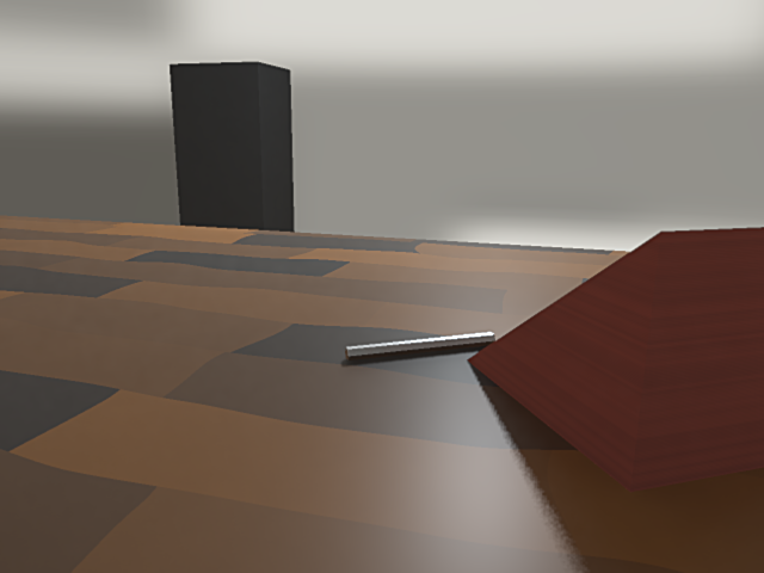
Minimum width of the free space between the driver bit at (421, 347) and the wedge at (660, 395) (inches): 0.6
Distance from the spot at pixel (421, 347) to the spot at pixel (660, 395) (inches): 5.6
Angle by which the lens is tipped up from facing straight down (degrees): 76
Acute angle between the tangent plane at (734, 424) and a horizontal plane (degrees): 90
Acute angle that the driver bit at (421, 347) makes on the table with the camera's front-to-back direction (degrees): 71
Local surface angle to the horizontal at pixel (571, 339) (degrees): 90
